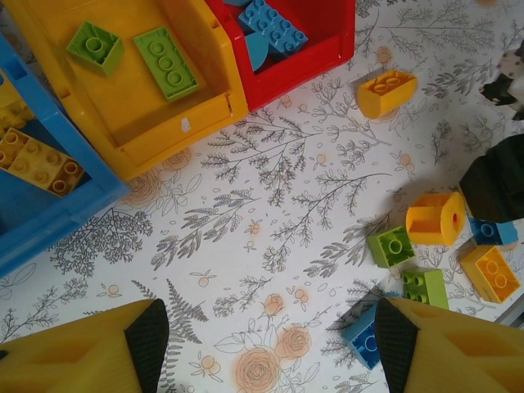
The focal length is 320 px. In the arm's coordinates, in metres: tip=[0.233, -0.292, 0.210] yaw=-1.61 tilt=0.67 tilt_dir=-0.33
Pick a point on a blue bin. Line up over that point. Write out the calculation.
Blue bin: pixel (49, 213)
Where the gripper would land: (221, 276)
Offset right in the picture ~ -0.119 m
Offset up in the picture ~ 0.046 m
Picture right, in the arm's axes = (cos(yaw), sin(yaw)) = (cos(-1.61), sin(-1.61)) = (-0.039, -0.999)
Picture up, in the arm's axes = (-sin(yaw), cos(yaw)) = (0.999, -0.039)
Move = offset right * picture right + offset up * picture up = -0.119 * (-0.039, -0.999) + 0.046 * (0.999, -0.039) = (0.051, 0.117) m
New position = tip + move = (0.233, -0.292) + (0.051, 0.117) = (0.284, -0.175) m
Distance to move = sqrt(0.051**2 + 0.117**2) = 0.128 m
Already lined up (within 0.02 m)? 0.128 >= 0.02, so no
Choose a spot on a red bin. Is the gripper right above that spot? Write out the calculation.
Red bin: pixel (327, 57)
Where the gripper would land: (221, 276)
Offset right in the picture ~ 0.091 m
Offset up in the picture ~ 0.197 m
Picture right, in the arm's axes = (cos(yaw), sin(yaw)) = (cos(-1.61), sin(-1.61)) = (-0.039, -0.999)
Picture up, in the arm's axes = (-sin(yaw), cos(yaw)) = (0.999, -0.039)
Move = offset right * picture right + offset up * picture up = 0.091 * (-0.039, -0.999) + 0.197 * (0.999, -0.039) = (0.193, -0.099) m
New position = tip + move = (0.233, -0.292) + (0.193, -0.099) = (0.426, -0.391) m
Distance to move = sqrt(0.193**2 + (-0.099)**2) = 0.217 m
Lined up (within 0.02 m)? 0.217 >= 0.02, so no
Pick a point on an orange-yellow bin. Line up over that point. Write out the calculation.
Orange-yellow bin: pixel (164, 123)
Where the gripper would land: (221, 276)
Offset right in the picture ~ -0.049 m
Offset up in the picture ~ 0.119 m
Picture right, in the arm's axes = (cos(yaw), sin(yaw)) = (cos(-1.61), sin(-1.61)) = (-0.039, -0.999)
Picture up, in the arm's axes = (-sin(yaw), cos(yaw)) = (0.999, -0.039)
Move = offset right * picture right + offset up * picture up = -0.049 * (-0.039, -0.999) + 0.119 * (0.999, -0.039) = (0.121, 0.044) m
New position = tip + move = (0.233, -0.292) + (0.121, 0.044) = (0.354, -0.248) m
Distance to move = sqrt(0.121**2 + 0.044**2) = 0.129 m
Already lined up (within 0.02 m)? 0.129 >= 0.02, so no
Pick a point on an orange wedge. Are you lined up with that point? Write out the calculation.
Orange wedge: pixel (386, 91)
Where the gripper would land: (221, 276)
Offset right in the picture ~ 0.154 m
Offset up in the picture ~ 0.173 m
Picture right, in the arm's axes = (cos(yaw), sin(yaw)) = (cos(-1.61), sin(-1.61)) = (-0.039, -0.999)
Picture up, in the arm's axes = (-sin(yaw), cos(yaw)) = (0.999, -0.039)
Move = offset right * picture right + offset up * picture up = 0.154 * (-0.039, -0.999) + 0.173 * (0.999, -0.039) = (0.167, -0.161) m
New position = tip + move = (0.233, -0.292) + (0.167, -0.161) = (0.400, -0.453) m
Distance to move = sqrt(0.167**2 + (-0.161)**2) = 0.232 m
Lined up (within 0.02 m)? 0.232 >= 0.02, so no
